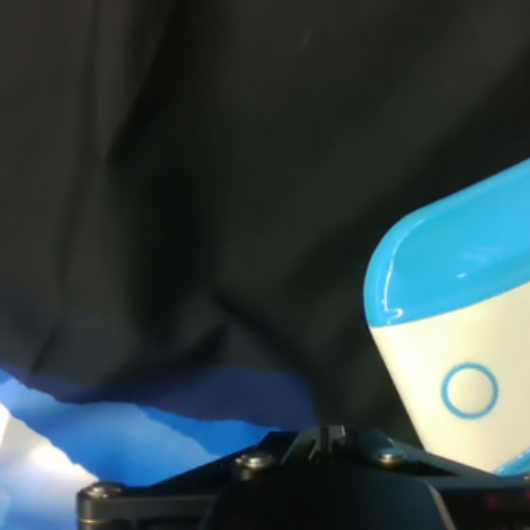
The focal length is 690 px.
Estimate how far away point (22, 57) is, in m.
0.332
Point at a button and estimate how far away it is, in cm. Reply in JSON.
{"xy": [472, 382], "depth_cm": 32.8}
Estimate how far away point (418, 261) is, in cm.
33.6
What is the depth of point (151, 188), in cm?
33.3
